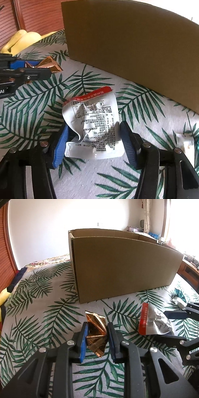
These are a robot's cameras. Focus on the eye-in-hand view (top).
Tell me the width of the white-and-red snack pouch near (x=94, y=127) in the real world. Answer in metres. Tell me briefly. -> About 0.05 meters.
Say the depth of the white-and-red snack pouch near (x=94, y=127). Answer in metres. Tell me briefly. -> I'd say 0.11 meters.
